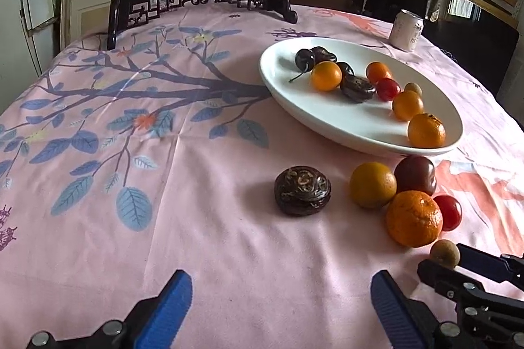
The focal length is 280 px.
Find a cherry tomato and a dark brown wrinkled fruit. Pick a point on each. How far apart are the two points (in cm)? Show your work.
Cherry tomato: pixel (451, 210), depth ≈ 19.5 cm
Dark brown wrinkled fruit: pixel (301, 186), depth ≈ 19.4 cm
Gap in the image plane ≈ 12.6 cm
Depth gap = 19.5 − 19.4 = 0.1 cm
Distance = √(gap in the image plane² + depth gap²) = √(12.6² + 0.1²) = 12.6 cm
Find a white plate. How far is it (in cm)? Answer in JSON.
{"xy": [366, 127], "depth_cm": 27.3}
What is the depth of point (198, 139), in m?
0.237
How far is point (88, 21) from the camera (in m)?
0.893
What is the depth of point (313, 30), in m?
0.477
